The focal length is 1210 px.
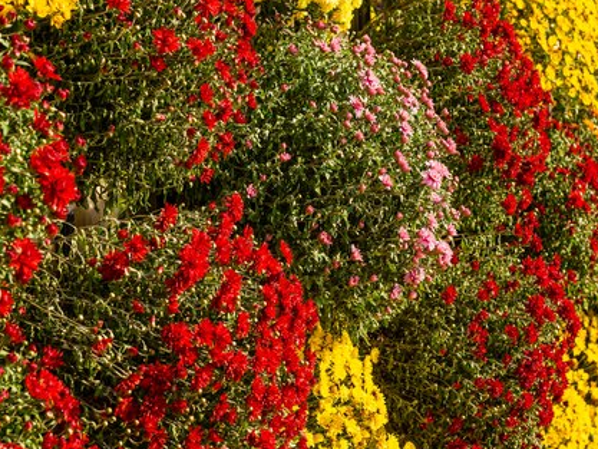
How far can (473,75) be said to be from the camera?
621 cm

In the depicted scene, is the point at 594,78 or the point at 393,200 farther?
the point at 594,78

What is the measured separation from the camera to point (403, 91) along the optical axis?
5.42 metres

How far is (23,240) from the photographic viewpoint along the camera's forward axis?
3.21m

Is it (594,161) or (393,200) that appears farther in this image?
(594,161)

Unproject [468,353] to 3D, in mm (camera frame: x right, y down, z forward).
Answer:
(787, 601, 5627)

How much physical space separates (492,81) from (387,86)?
1.09m

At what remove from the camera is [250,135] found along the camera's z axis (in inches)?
190

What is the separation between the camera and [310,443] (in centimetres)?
481

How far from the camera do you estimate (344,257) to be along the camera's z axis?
4.89 metres

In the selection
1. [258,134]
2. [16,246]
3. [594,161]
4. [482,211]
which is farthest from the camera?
[594,161]

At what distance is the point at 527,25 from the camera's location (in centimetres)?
732

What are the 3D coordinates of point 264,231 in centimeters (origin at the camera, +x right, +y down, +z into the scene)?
(-14, 3, 487)

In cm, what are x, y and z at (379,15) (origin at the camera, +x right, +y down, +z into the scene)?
(45, -116, 672)

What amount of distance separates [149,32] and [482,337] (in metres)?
2.28

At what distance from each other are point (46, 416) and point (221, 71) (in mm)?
1581

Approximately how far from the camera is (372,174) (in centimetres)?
488

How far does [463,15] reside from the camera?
6.43 metres

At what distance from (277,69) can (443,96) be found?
4.34 feet

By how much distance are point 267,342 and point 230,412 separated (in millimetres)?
343

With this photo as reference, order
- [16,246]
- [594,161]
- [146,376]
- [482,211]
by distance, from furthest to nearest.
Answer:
[594,161] → [482,211] → [146,376] → [16,246]

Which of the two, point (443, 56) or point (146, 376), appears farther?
point (443, 56)

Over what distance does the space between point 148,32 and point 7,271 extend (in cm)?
133
